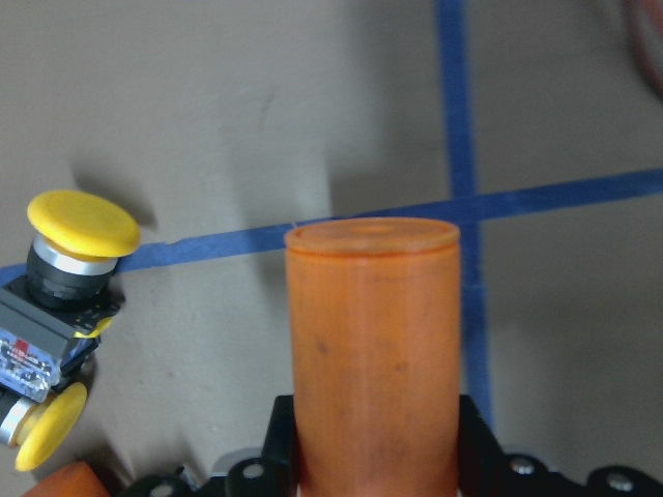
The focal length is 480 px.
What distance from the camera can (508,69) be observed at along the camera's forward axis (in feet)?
0.574

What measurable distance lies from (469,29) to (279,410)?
146 millimetres

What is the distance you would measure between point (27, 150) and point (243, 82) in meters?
0.094

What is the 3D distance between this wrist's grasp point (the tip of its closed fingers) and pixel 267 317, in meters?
0.066

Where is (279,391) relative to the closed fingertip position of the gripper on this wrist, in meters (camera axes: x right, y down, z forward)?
(-0.037, 0.005, 0.052)

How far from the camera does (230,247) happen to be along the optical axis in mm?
198

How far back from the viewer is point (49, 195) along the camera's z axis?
17.4 centimetres

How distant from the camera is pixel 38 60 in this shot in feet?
0.610

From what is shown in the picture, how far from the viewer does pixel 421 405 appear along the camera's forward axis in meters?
0.126

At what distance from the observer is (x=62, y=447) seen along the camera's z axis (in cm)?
22.7

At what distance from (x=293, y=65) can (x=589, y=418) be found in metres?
0.191

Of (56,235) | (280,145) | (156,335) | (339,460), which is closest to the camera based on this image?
(339,460)

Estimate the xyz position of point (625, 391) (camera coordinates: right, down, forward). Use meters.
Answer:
(0.122, 0.060, 0.202)

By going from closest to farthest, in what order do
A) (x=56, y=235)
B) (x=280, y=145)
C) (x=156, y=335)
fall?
(x=56, y=235) < (x=280, y=145) < (x=156, y=335)

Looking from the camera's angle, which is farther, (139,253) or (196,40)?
(139,253)

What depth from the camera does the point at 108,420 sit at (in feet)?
0.728

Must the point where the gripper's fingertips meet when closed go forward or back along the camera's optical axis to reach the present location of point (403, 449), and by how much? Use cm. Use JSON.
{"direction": "back", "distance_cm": 3.5}

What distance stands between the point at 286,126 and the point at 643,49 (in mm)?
132

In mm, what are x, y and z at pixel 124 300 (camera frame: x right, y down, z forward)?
(-90, 22, 207)

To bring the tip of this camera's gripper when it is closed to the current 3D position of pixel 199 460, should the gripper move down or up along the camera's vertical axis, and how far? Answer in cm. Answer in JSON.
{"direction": "down", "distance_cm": 4.0}

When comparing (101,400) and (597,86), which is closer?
(597,86)

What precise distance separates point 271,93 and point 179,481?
135 millimetres

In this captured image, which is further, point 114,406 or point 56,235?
point 114,406

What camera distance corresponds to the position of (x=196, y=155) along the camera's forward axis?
19.0cm

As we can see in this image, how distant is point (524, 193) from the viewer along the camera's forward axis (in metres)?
0.185

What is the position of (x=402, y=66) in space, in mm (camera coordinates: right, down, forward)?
(25, -68, 177)

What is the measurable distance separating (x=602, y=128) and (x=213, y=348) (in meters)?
0.178
